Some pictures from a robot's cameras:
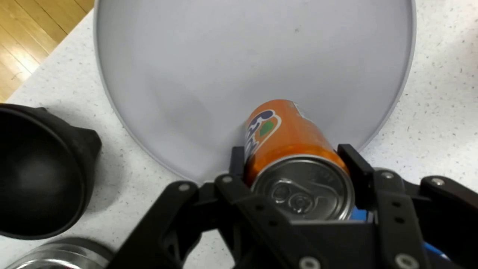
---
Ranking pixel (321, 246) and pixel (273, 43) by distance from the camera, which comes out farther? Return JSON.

{"answer": "pixel (273, 43)"}

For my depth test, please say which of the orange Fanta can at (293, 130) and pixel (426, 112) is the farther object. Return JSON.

{"answer": "pixel (426, 112)"}

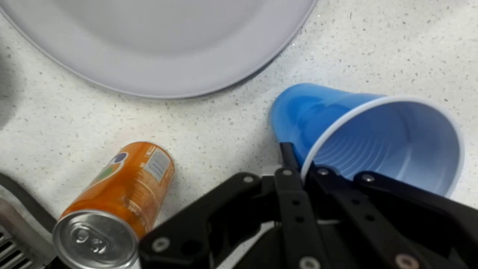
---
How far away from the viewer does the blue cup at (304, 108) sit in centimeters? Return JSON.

{"answer_cm": 17.6}

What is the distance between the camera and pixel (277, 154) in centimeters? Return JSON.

{"answer_cm": 26.5}

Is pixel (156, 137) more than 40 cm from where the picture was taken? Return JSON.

{"answer": false}

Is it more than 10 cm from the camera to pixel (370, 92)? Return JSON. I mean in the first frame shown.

{"answer": true}

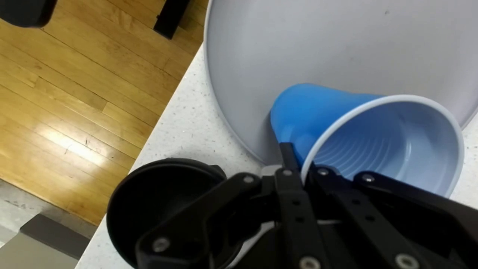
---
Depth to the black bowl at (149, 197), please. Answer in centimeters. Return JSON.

{"answer_cm": 25.6}

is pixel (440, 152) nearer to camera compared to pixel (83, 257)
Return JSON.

{"answer": true}

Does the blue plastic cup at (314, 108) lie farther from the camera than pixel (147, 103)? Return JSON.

{"answer": false}

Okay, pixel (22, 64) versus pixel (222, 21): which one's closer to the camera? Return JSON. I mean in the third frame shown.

{"answer": "pixel (222, 21)"}

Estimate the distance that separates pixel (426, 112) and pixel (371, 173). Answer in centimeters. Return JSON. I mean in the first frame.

{"answer_cm": 17.5}

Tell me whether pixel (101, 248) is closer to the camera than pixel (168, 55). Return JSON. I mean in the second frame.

{"answer": true}

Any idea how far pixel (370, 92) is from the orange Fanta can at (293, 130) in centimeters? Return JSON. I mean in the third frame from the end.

{"answer_cm": 13.2}

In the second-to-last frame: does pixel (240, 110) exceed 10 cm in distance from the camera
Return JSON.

{"answer": true}

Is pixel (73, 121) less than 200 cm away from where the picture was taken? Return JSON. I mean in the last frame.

{"answer": true}

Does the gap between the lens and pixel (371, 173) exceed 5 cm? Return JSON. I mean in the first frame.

{"answer": true}

